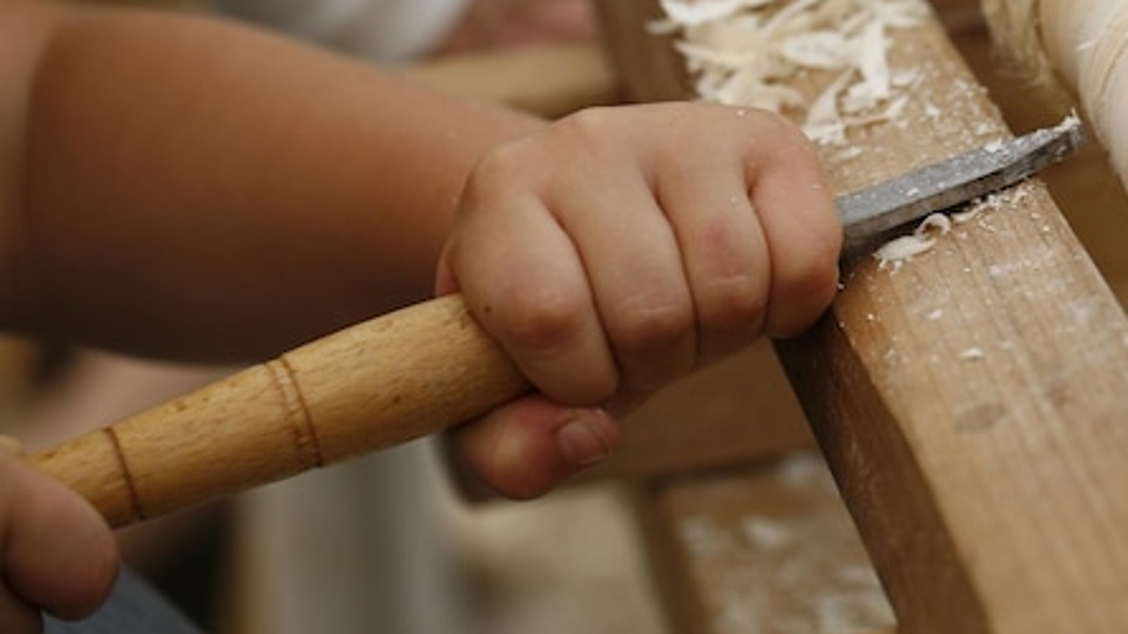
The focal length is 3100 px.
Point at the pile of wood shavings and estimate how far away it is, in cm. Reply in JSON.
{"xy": [802, 44], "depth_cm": 85.1}
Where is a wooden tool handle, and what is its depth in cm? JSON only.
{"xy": [295, 412], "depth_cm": 71.8}
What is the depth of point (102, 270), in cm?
90.4
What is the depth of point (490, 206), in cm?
73.8
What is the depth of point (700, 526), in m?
0.997
